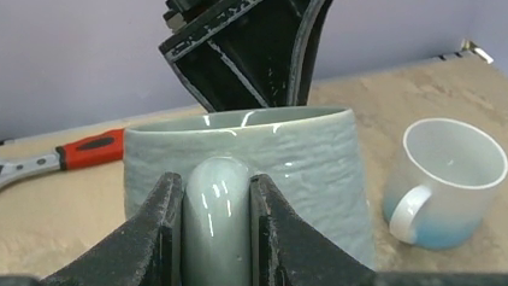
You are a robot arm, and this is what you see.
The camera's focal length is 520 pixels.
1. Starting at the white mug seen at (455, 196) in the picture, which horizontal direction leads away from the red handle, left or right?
Right
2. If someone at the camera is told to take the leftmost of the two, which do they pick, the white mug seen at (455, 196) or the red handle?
The red handle
